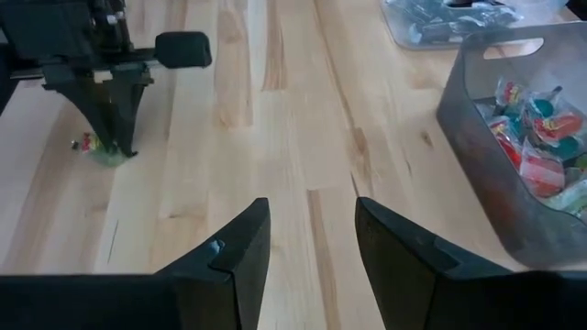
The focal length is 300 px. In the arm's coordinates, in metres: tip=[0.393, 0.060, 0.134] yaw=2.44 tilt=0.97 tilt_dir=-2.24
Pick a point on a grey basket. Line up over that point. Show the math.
Grey basket: pixel (541, 233)
Spot straight below the gripper: (316, 294)
Offset right in the image ≈ 0.152 m
Offset up in the image ≈ 0.028 m
Image right, in the arm's axes = (cos(yaw), sin(yaw)) = (cos(2.44), sin(2.44)) = (-0.764, 0.645)
Image up, in the arm's axes = (-sin(yaw), cos(yaw)) = (-0.645, -0.764)
Move = offset right × image right + offset up × image up = 0.152 × (-0.764, 0.645) + 0.028 × (-0.645, -0.764) = (-0.134, 0.077) m
Target = tip + move = (0.393, 0.060) + (-0.134, 0.077) = (0.259, 0.137) m
Distance to move = √((-0.134)² + 0.077²) = 0.155 m
Lined up to begin with (within 0.02 m)? 0.155 ≥ 0.02, so no
